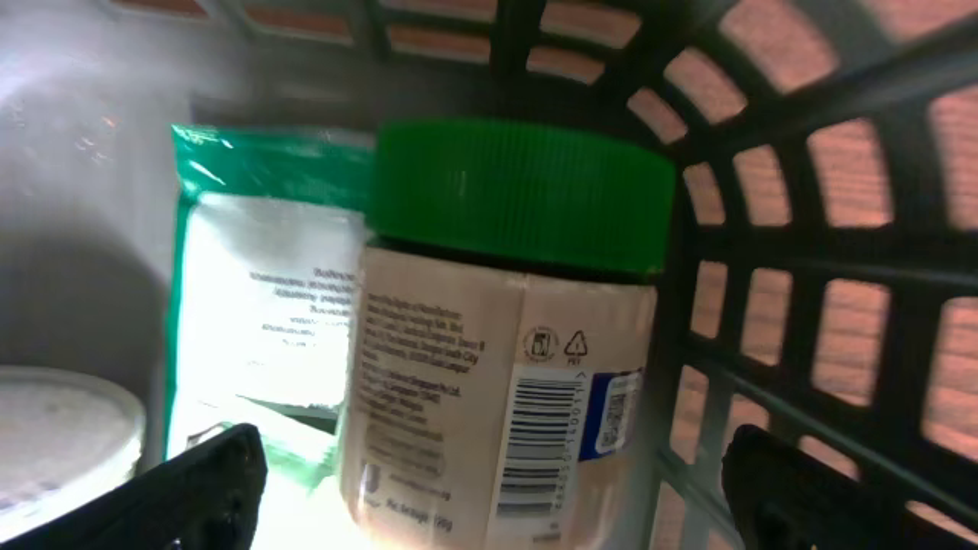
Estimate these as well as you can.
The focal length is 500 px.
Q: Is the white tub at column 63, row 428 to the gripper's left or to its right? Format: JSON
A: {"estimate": "left"}
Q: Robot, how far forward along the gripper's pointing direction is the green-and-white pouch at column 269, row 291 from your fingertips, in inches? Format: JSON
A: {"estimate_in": 2.1}
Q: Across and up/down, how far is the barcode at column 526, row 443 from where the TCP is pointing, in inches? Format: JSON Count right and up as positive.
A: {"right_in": 0.3, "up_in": 0.4}
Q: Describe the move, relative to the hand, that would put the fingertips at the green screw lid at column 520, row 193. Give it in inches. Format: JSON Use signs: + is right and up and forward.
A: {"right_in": 0.2, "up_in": 1.9, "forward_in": 0.3}
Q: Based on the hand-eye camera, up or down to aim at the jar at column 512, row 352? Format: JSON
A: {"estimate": "up"}
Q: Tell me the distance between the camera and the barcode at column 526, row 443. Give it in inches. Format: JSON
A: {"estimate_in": 3.3}
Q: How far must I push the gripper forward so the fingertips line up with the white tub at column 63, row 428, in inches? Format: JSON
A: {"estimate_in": 0.9}
